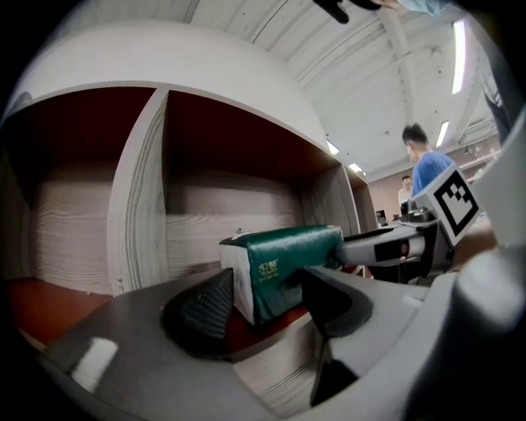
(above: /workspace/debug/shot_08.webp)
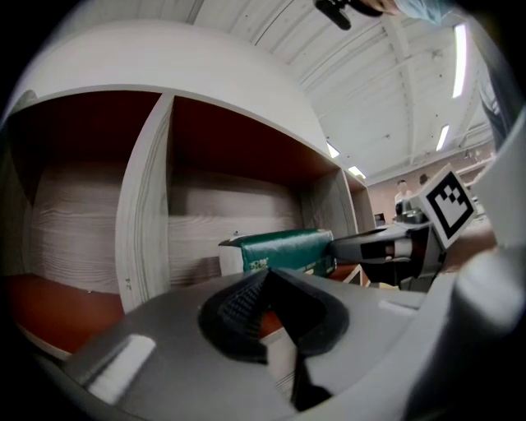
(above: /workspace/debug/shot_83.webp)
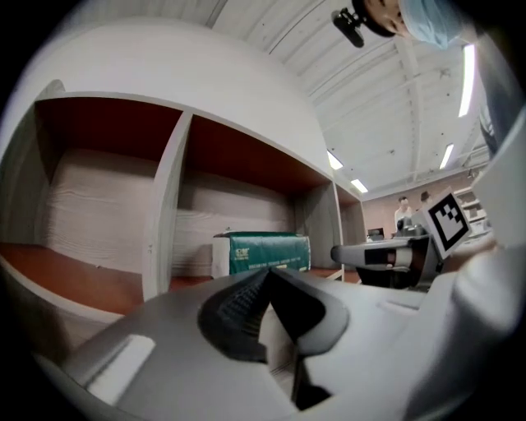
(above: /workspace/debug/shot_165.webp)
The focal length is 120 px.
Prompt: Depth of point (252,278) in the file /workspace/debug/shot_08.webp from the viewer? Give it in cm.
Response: Its depth is about 8 cm.

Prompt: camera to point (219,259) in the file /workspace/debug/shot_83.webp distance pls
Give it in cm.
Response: Somewhere near 19 cm.

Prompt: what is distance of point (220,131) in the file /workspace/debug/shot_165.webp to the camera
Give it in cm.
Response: 14 cm or so.

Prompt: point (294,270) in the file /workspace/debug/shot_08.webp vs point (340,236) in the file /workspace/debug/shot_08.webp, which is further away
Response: It's point (340,236) in the file /workspace/debug/shot_08.webp.

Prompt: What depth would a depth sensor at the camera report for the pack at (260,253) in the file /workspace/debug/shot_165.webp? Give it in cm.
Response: Approximately 16 cm.

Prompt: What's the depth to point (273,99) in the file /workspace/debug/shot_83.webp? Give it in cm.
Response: That's 41 cm.

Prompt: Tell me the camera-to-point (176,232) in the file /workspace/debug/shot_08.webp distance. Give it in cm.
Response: Close to 16 cm.

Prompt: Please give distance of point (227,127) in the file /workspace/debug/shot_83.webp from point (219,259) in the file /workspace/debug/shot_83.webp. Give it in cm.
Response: My estimate is 19 cm.

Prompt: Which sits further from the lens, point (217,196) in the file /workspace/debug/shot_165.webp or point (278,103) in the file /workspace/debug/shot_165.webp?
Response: Point (278,103) in the file /workspace/debug/shot_165.webp is further.

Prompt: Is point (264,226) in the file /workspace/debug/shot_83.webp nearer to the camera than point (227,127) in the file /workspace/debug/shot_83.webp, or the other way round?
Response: It's point (227,127) in the file /workspace/debug/shot_83.webp.

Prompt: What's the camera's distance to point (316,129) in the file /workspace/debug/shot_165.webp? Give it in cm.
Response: Approximately 68 cm.

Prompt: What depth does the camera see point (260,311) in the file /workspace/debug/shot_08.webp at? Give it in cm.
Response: It's 7 cm away.

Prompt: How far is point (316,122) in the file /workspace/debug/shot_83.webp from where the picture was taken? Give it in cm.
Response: Maybe 63 cm.

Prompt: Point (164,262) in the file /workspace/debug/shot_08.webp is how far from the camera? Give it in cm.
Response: About 13 cm from the camera.

